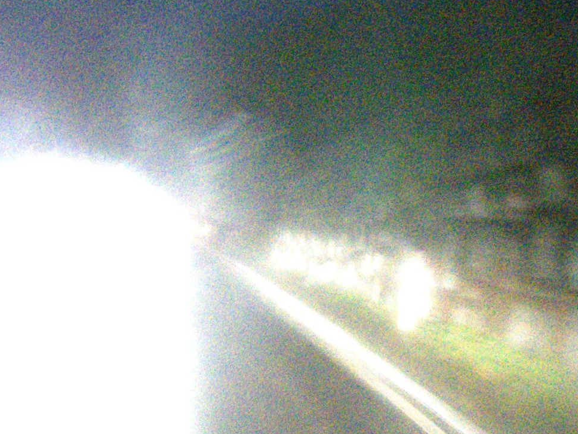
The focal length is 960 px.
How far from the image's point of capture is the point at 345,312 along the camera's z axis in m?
14.1

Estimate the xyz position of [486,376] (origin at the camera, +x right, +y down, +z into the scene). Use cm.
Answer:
(169, 131, 844)

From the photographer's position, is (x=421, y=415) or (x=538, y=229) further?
(x=538, y=229)

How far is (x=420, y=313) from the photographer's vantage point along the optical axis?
12.8 metres

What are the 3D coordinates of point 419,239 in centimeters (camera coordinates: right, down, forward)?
(157, 26, 1183)

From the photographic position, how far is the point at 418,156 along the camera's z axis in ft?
47.8

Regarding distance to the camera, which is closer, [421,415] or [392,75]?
[421,415]

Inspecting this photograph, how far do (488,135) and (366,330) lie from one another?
2768 mm

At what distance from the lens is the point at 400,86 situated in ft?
92.0

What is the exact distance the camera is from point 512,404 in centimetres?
738

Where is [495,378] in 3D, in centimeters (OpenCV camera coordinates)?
(176, 131, 840)

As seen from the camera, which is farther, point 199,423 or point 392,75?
point 392,75

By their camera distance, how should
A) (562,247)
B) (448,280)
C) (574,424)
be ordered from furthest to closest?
(448,280), (562,247), (574,424)

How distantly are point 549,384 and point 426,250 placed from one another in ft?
13.0

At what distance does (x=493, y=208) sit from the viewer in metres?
10.9

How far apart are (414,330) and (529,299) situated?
7.68ft

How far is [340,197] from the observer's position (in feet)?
67.7

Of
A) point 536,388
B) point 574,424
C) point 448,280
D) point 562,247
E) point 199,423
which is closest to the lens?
point 574,424

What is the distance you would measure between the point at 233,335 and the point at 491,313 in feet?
11.5

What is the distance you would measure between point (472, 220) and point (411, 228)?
2.44 feet

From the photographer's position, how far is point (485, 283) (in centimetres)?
1072

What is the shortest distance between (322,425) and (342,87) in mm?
42086

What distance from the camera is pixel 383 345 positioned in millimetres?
10859
